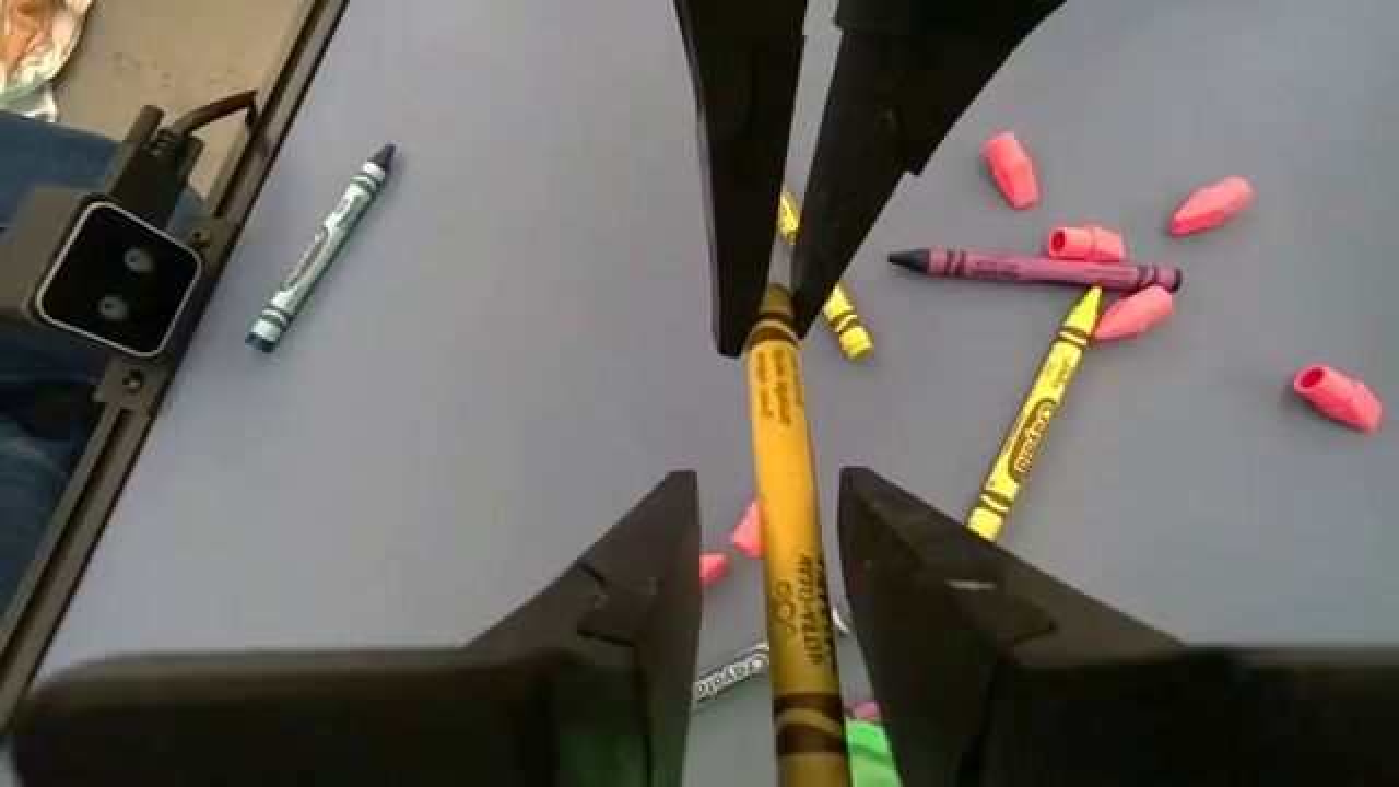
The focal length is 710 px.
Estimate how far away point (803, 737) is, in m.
0.08
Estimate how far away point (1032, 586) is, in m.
0.07
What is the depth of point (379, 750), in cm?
3.6
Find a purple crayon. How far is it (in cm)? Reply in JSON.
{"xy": [954, 263], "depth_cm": 23.6}
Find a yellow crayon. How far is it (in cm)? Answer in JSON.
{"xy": [809, 713], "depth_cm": 8.0}
